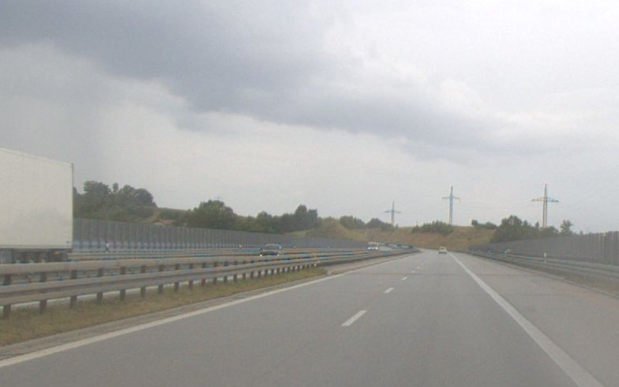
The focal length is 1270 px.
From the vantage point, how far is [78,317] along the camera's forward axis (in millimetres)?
25379

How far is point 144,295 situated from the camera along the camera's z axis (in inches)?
1302

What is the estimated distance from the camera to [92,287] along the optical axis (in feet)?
89.1

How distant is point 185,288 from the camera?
37.5m

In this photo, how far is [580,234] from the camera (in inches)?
2822

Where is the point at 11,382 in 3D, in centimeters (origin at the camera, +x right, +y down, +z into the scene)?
(-327, 200, 1459)

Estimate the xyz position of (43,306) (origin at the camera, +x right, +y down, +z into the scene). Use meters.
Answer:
(-4.99, 2.06, 24.93)

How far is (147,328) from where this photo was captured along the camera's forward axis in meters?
23.7

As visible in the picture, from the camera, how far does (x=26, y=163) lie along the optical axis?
136 ft

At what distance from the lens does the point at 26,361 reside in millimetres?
17124

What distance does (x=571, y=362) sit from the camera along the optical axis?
16.9 metres
